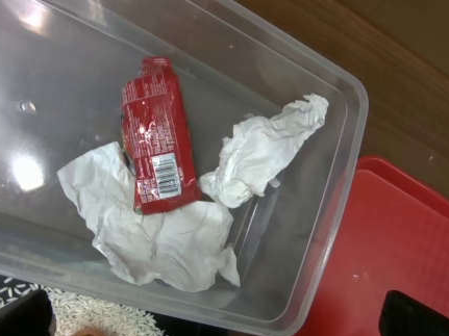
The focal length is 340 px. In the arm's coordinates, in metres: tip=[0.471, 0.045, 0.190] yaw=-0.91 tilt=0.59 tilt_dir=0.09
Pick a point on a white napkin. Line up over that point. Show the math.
White napkin: pixel (164, 246)
Spot straight below the gripper: (141, 241)
Gap right in the image: about 0.019 m
Gap up in the image: about -0.006 m
Image right, in the arm's axes = (cos(yaw), sin(yaw)) = (cos(-0.91), sin(-0.91)) = (0.614, -0.790)
Image up, in the arm's axes = (-sin(yaw), cos(yaw)) = (0.790, 0.614)
Move = gap right * image right + gap up * image up = 0.019 * (0.614, -0.790) + (-0.006) * (0.790, 0.614) = (0.007, -0.019) m
Goal = tip + move = (0.471, 0.045) + (0.007, -0.019) = (0.478, 0.026) m
Distance to move = sqrt(0.007^2 + (-0.019)^2) = 0.02025 m
Lined up before the move (within 0.02 m)? 0.02025 >= 0.02, so no
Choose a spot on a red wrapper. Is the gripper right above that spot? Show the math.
Red wrapper: pixel (154, 131)
Spot straight below the gripper: (141, 241)
Gap right in the image: about 0.008 m
Gap up in the image: about 0.080 m
Image right, in the arm's axes = (cos(yaw), sin(yaw)) = (cos(-0.91), sin(-0.91)) = (0.614, -0.790)
Image up, in the arm's axes = (-sin(yaw), cos(yaw)) = (0.790, 0.614)
Move = gap right * image right + gap up * image up = 0.008 * (0.614, -0.790) + 0.080 * (0.790, 0.614) = (0.068, 0.043) m
Goal = tip + move = (0.471, 0.045) + (0.068, 0.043) = (0.539, 0.088) m
Distance to move = sqrt(0.068^2 + 0.043^2) = 0.080 m
Lined up (within 0.02 m)? 0.080 >= 0.02, so no
